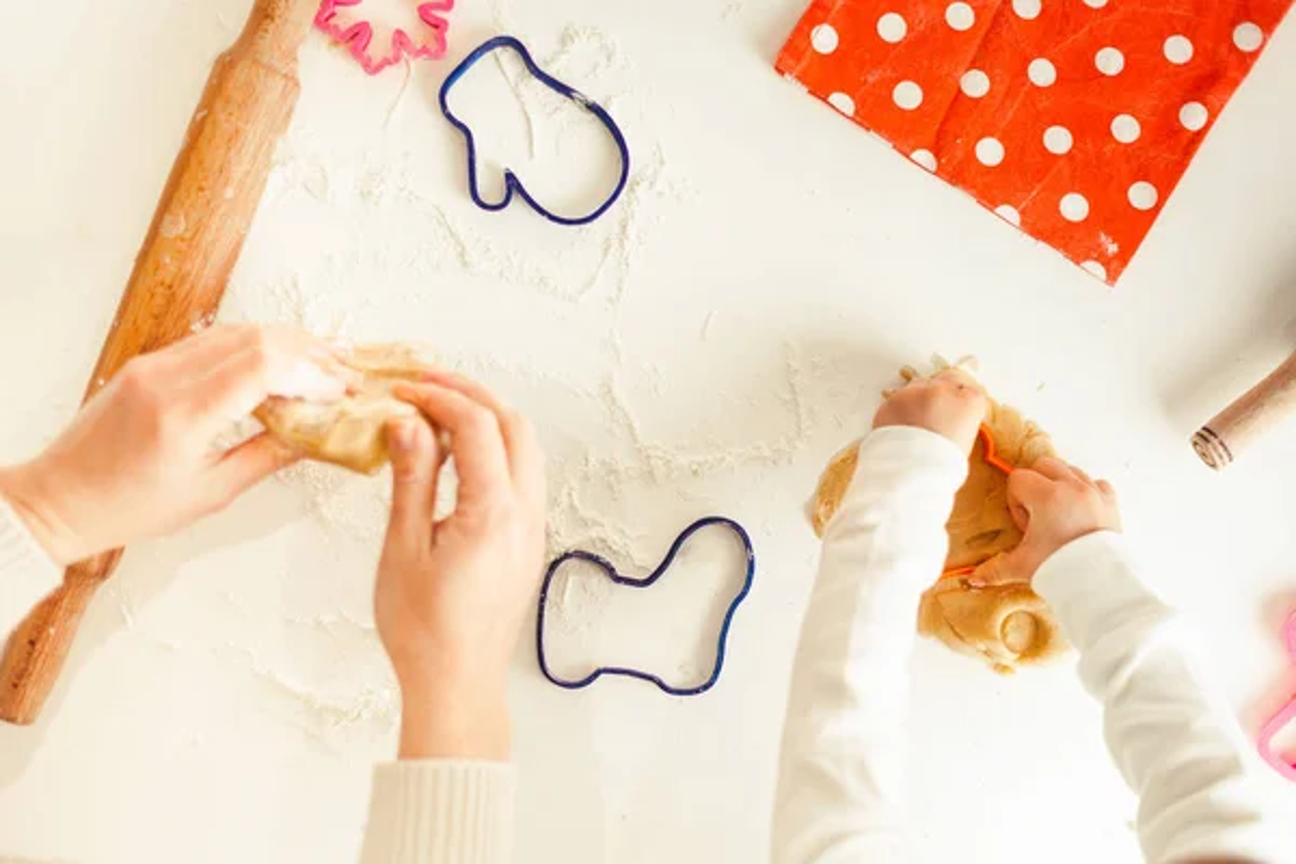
Operator: distance from the spot at pixel column 493, row 128 to the piece of dough at column 975, row 545?
Robot: 28.6 centimetres or so.
Operator: What distance is the piece of dough at column 975, row 545 from the camera at?
Robot: The camera is 76.9 centimetres from the piece of dough at column 975, row 545.
Operator: Is it more than 42 centimetres from the camera to the spot at pixel column 979, row 68?
Robot: yes
Operator: need distance the spot at pixel column 979, row 68 to the spot at pixel column 666, row 297
Robot: Around 17.6 centimetres, point to point.
Operator: Compute the depth of the spot at pixel column 638, row 515 in camera coordinates.
Robot: Maybe 78.2 centimetres.
Operator: Range to the spot at pixel column 493, row 128?
Robot: About 77.8 centimetres from the camera.
